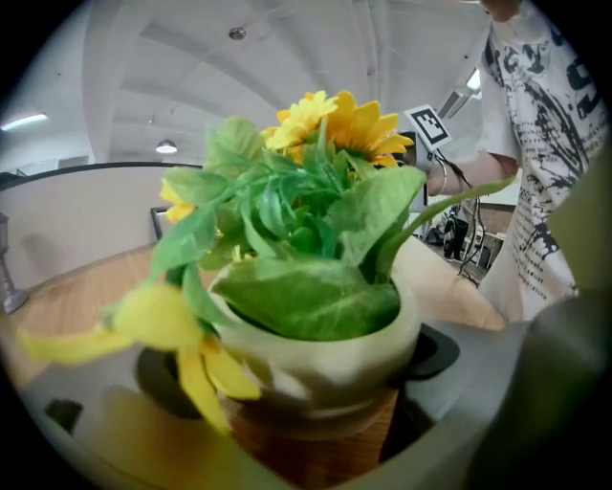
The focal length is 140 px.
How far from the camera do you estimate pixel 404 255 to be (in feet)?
1.147

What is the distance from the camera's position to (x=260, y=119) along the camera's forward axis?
350.0cm

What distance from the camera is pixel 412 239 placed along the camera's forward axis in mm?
523

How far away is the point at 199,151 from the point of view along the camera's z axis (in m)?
3.978

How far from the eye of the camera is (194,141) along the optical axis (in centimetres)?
346.2
